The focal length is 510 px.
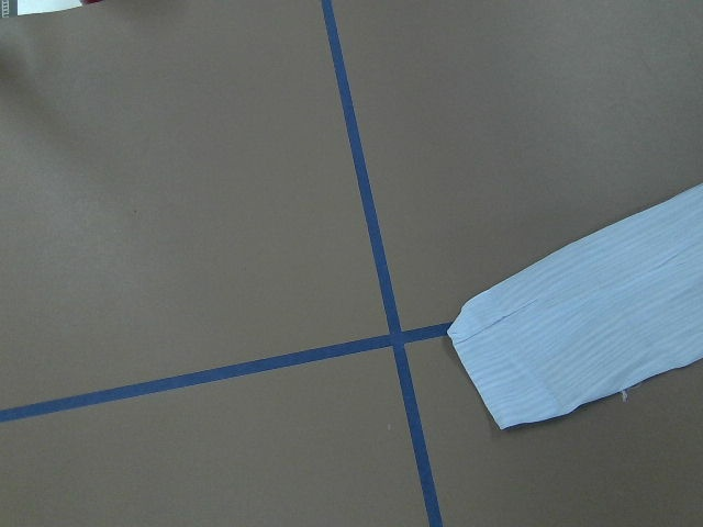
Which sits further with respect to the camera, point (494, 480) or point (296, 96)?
point (296, 96)

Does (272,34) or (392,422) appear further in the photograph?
(272,34)

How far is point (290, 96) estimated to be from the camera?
19.08 inches

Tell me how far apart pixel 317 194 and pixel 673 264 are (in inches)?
12.04

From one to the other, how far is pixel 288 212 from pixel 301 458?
8.17 inches

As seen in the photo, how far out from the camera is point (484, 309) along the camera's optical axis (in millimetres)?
422

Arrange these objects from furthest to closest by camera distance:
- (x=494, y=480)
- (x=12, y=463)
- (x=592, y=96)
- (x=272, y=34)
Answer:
(x=272, y=34) → (x=592, y=96) → (x=12, y=463) → (x=494, y=480)

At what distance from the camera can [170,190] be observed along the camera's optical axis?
0.469 metres

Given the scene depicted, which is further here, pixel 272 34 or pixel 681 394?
pixel 272 34

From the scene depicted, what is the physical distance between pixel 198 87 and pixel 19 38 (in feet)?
0.669

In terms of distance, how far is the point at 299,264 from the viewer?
1.456 ft

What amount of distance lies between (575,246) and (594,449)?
0.163m

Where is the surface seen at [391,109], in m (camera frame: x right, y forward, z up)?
(0.037, 0.475, 0.146)

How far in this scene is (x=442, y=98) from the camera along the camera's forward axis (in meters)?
0.474

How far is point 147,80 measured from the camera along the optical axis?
49.8cm

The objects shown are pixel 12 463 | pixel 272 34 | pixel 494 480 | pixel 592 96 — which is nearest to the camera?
pixel 494 480

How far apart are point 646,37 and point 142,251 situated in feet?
1.659

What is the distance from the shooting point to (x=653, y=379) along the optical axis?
40.3 centimetres

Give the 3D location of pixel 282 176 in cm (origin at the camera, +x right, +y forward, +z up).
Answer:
(-6.3, 46.5, 8.2)

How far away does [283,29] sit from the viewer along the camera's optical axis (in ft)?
1.650

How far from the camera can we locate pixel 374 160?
0.463 m

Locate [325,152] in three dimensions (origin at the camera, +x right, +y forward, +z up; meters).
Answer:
(-0.024, 0.468, 0.105)

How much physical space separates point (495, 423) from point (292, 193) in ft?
0.849
